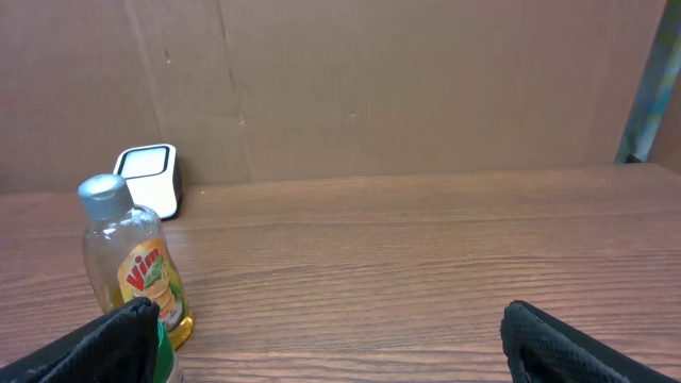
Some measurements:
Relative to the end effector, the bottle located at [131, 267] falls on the left.
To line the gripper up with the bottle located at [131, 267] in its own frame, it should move 15.9 cm to the left and 9.2 cm down.
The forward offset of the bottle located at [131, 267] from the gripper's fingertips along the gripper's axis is 14.2 cm.
